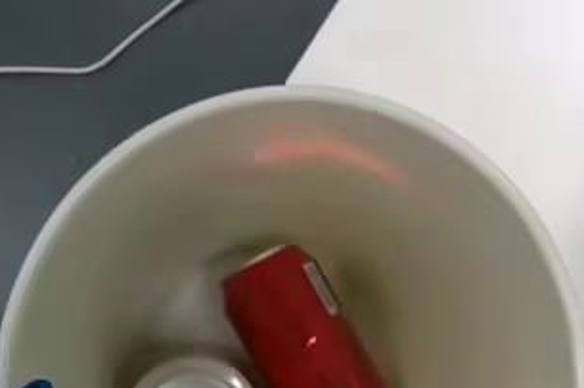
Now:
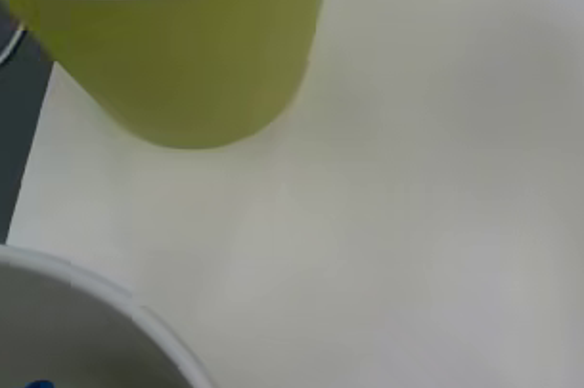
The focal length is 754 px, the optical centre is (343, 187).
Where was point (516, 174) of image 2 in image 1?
out of view
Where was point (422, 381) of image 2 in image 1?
out of view
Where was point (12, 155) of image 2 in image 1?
[63, 170]
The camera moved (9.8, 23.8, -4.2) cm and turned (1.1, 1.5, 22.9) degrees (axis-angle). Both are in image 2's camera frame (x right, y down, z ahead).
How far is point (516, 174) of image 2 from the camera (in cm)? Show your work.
In image 1: out of view, so can't triangulate
Estimated depth ≈ 51.3 cm
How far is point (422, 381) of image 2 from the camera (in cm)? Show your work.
In image 1: out of view, so can't triangulate
Estimated depth ≈ 46.6 cm
